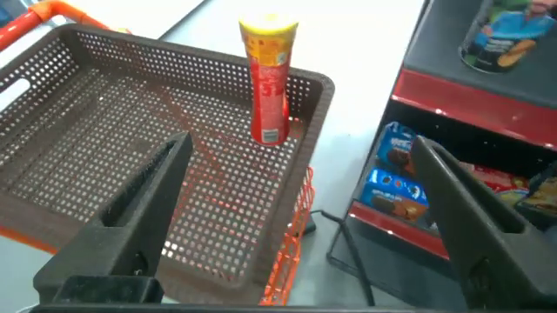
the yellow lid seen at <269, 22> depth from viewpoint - 29.4 centimetres.
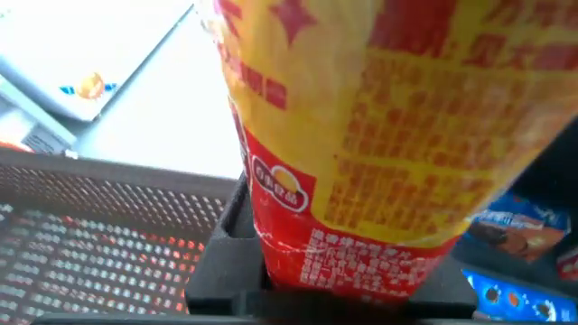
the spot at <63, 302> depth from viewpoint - 29.2 centimetres.
